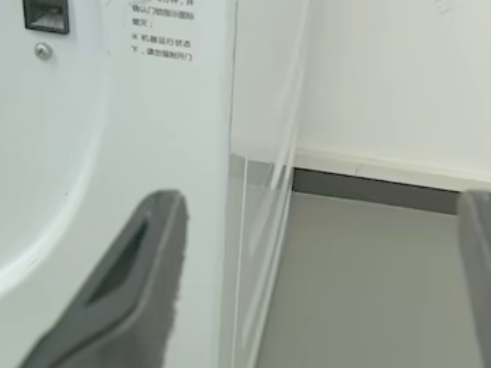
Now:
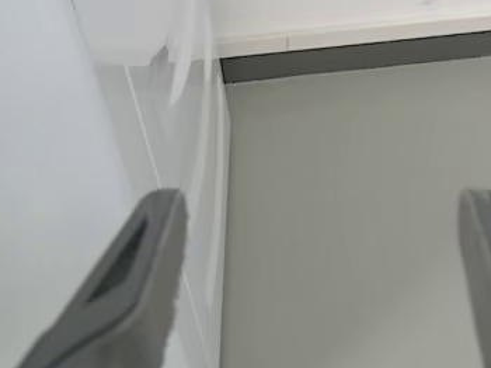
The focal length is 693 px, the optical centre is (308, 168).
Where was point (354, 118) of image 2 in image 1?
[406, 257]
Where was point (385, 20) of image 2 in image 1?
[456, 171]
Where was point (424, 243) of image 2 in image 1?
out of view
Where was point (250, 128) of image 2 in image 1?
[308, 240]
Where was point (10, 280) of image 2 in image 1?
hidden
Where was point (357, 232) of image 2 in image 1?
out of view
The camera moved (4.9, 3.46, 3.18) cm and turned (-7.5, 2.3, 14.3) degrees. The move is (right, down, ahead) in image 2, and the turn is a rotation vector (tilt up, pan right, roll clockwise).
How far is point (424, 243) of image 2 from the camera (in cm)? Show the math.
Match in image 1: out of view, so can't triangulate
Estimated depth ≈ 76.8 cm
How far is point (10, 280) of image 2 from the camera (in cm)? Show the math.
Match in image 1: hidden, so can't triangulate
Estimated depth ≈ 43.9 cm
